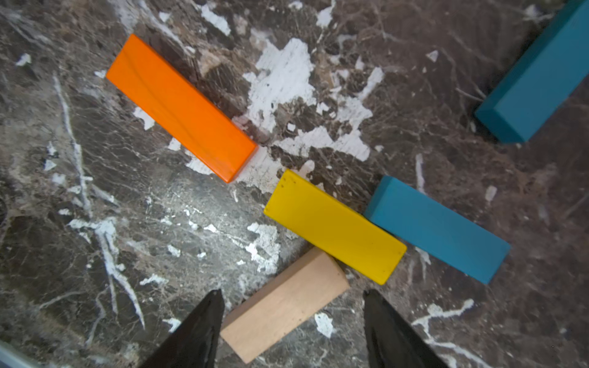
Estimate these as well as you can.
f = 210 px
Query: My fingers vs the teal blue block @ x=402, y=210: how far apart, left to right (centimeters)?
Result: Right 6.7 cm
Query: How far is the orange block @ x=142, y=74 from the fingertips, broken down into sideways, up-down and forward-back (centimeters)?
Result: Left 8.7 cm, up 8.8 cm, forward 6.8 cm
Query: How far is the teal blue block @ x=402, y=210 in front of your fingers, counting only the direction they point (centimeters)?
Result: 4.6 cm
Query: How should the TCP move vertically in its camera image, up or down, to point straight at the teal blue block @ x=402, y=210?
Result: Up
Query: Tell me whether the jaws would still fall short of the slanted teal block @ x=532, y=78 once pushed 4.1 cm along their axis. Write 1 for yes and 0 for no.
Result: 1
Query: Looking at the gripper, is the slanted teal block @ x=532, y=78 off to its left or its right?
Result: Right
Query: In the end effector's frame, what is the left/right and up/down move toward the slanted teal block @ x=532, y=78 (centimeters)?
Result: Right 13.7 cm, up 8.6 cm
